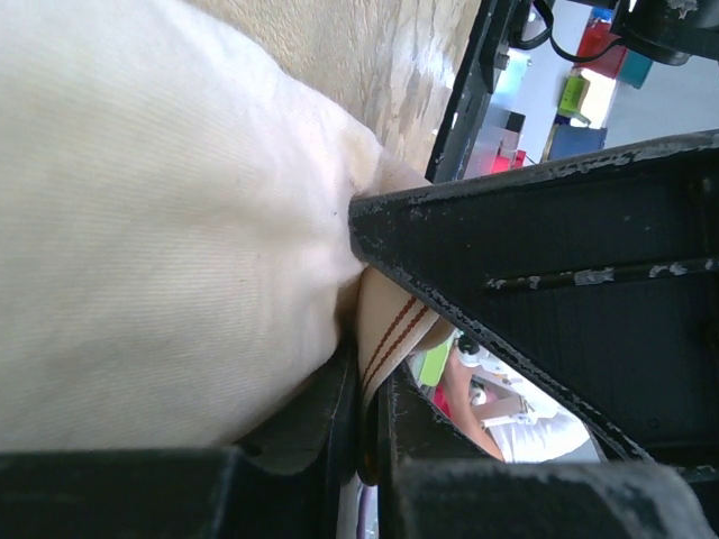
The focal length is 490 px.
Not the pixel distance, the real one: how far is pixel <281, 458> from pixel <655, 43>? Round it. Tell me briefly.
Straight-line distance, pixel <281, 458> to pixel <655, 43>: 14in.
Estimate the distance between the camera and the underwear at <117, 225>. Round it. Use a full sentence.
Looking through the camera, the underwear at <117, 225> is about 2in away.
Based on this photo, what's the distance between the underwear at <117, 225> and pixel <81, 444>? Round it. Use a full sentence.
The real-world distance between the underwear at <117, 225> and pixel <81, 444> is approximately 1in.
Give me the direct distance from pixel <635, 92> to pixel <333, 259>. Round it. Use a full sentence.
Pixel <635, 92> and pixel <333, 259> are 112in apart.
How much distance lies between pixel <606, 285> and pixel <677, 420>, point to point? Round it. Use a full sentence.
The distance from pixel <606, 285> to pixel <677, 420> is 1in.
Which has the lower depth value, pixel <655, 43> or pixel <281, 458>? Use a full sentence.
Measured from the camera, the closer of pixel <655, 43> and pixel <281, 458> is pixel <281, 458>.
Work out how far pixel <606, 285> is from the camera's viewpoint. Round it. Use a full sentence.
Measured from the camera, pixel <606, 285> is 4in away.
